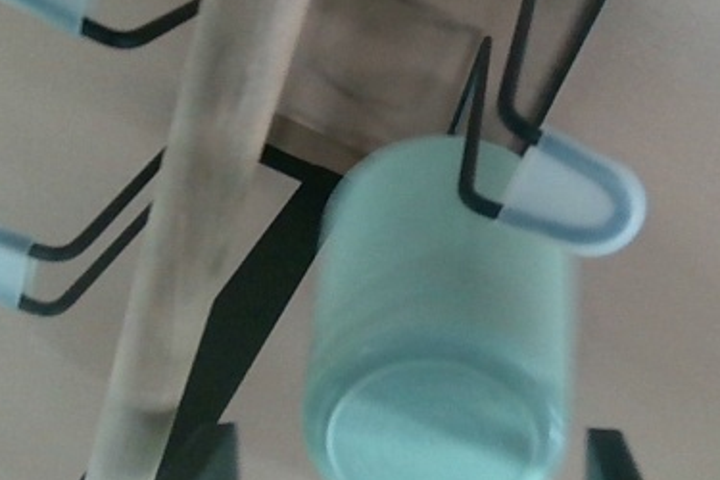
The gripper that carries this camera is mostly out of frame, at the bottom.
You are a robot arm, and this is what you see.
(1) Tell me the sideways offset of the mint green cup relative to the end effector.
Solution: Right 0.5 cm.
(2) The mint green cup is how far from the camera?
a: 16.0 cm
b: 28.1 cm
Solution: a
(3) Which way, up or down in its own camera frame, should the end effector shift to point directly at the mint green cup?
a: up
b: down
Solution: a
